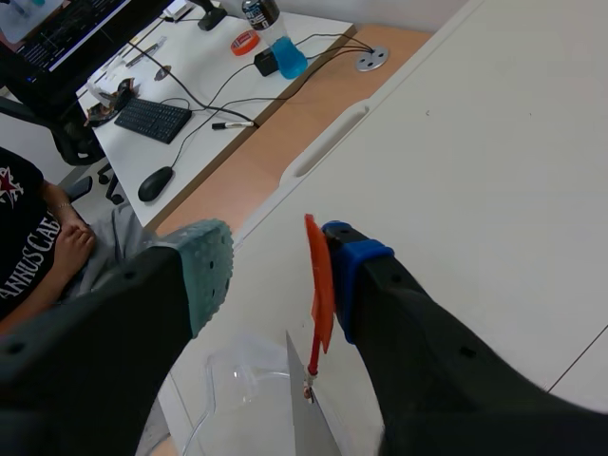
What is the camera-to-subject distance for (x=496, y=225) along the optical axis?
0.263m

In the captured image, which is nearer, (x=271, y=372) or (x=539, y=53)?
(x=271, y=372)

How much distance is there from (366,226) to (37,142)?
3.077 meters

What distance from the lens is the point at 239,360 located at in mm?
296

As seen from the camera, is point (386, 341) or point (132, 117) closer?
point (386, 341)

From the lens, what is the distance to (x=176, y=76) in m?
1.212

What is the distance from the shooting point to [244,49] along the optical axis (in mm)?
1067

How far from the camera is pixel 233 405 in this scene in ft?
0.912

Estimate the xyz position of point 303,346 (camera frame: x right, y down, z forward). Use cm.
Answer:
(-0.5, 9.0, 27.8)

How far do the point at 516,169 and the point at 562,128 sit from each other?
47 mm

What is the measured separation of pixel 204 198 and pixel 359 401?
2.113 ft

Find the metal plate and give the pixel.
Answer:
(309, 428)

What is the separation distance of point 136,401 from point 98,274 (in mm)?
1202

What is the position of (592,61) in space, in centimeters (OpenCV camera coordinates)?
(22.7, -13.2, 29.4)

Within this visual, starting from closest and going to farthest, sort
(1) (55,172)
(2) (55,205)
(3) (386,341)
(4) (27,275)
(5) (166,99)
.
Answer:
(3) (386,341) → (4) (27,275) → (2) (55,205) → (5) (166,99) → (1) (55,172)

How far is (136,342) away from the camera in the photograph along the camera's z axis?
7.5 cm

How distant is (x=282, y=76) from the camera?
35.42 inches

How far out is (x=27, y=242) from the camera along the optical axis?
3.142 feet
